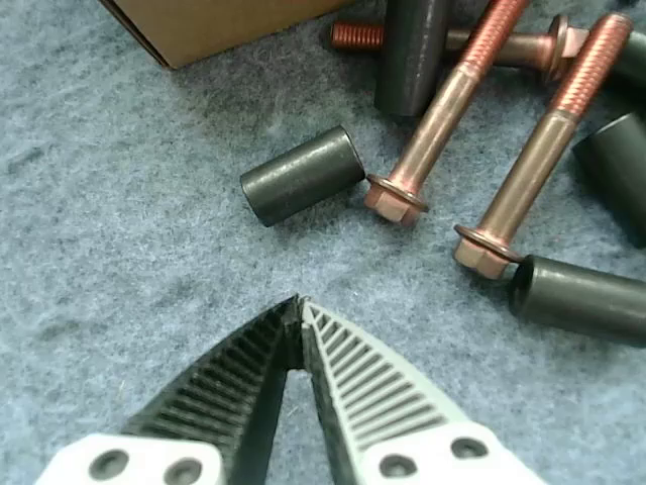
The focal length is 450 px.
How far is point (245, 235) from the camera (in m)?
0.146
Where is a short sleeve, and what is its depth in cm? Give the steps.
Position in the image: (302, 174)
Edge pixels: (250, 204), (356, 150)
Apparent size = √((356 - 250)² + (204 - 150)²) = 119 px
Actual size ≈ 3.4 cm
Depth = focal length · actual size / apparent size = 450 · 3.4 / 119 = 12.9 cm
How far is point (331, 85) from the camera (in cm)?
14.9
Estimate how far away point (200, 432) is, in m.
0.081
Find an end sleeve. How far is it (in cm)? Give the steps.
Position in the image: (586, 298)
Edge pixels: (573, 331), (588, 268)
Apparent size = √((588 - 573)² + (331 - 268)²) = 65 px
Actual size ≈ 1.7 cm
Depth = focal length · actual size / apparent size = 450 · 1.7 / 65 = 11.8 cm
